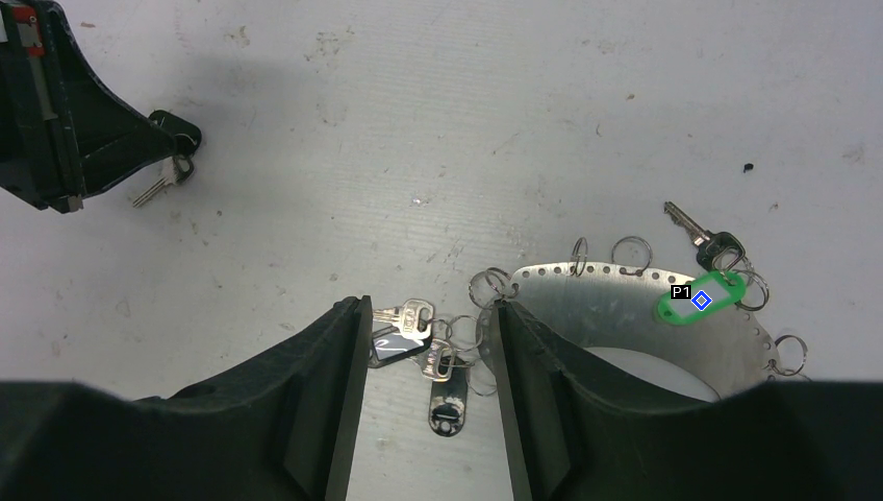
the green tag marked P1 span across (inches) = 0.8
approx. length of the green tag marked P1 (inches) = 2.1
